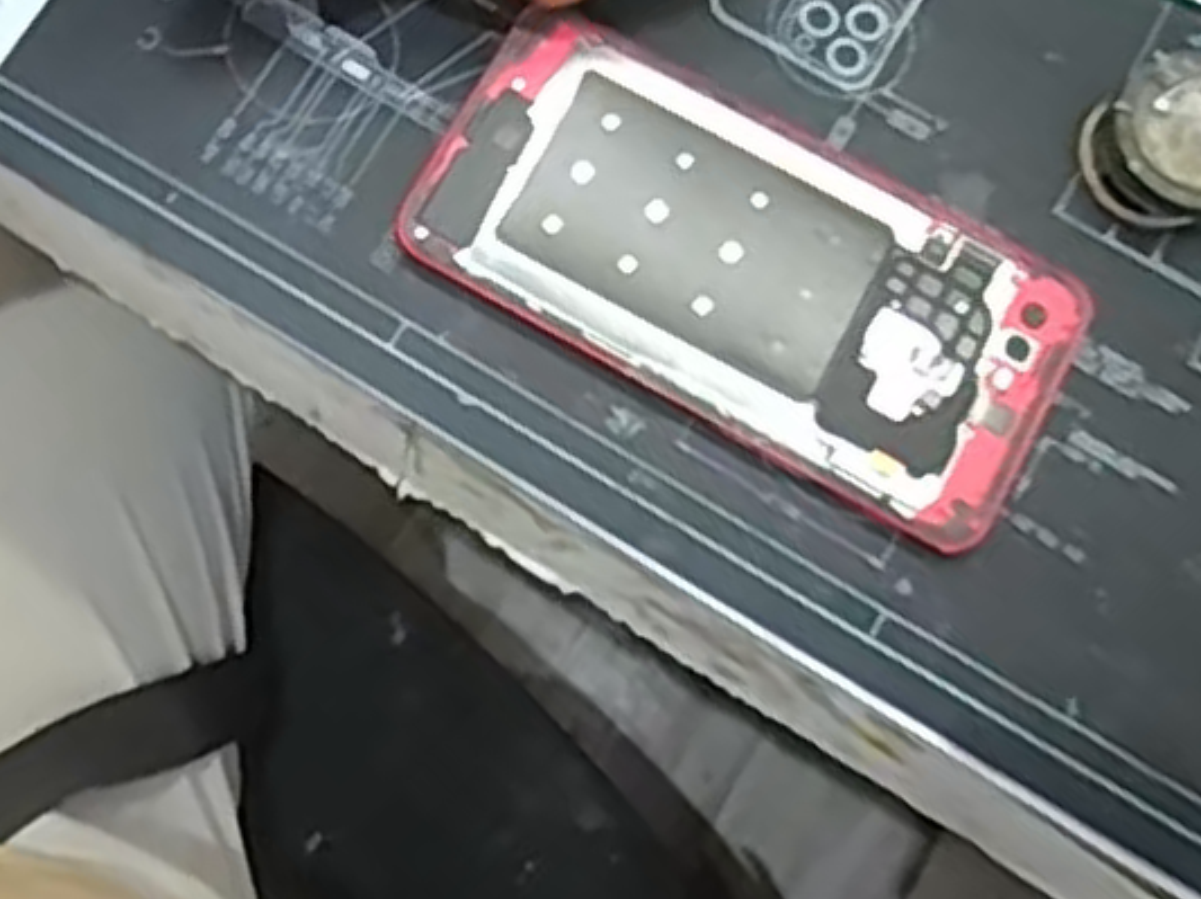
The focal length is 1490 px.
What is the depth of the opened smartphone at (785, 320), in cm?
35.5
